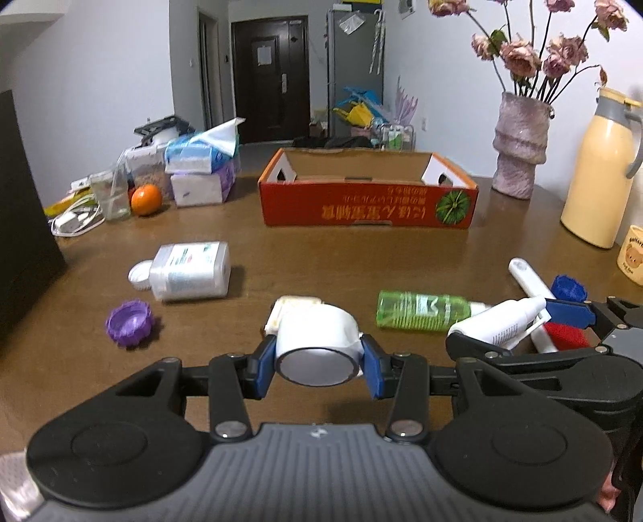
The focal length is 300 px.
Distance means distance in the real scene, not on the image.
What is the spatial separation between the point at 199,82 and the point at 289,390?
361.9 centimetres

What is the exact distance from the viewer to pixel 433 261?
364 millimetres

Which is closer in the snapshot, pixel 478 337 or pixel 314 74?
pixel 478 337

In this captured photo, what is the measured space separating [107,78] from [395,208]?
3086 mm

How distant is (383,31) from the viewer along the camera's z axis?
87.62 inches

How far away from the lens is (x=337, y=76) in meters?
2.53

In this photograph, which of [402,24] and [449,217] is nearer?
[449,217]

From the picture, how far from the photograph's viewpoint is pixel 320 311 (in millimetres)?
139

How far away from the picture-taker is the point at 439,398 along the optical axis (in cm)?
20.4

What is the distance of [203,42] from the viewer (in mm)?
2736

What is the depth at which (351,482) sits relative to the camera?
44 millimetres

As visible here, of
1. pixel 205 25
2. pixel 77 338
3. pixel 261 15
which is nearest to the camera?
pixel 77 338

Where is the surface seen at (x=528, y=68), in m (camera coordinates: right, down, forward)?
(0.347, -0.334, 0.326)

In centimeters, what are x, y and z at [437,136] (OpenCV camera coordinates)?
(69.3, -77.9, 156.9)

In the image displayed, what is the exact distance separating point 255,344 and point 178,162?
397 millimetres

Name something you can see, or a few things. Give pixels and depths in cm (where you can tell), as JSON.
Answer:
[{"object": "purple cap", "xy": [130, 322], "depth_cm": 25.9}, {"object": "tabletop", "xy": [321, 257], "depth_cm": 37.4}, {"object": "green bottle", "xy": [422, 311], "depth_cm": 25.1}, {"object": "clear square bottle", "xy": [188, 271]}, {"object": "white cylindrical container", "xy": [317, 341], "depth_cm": 12.6}, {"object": "red cardboard box", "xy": [368, 200], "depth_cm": 41.4}]

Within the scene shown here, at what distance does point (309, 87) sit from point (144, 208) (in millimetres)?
4425

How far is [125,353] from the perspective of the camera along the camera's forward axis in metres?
0.24
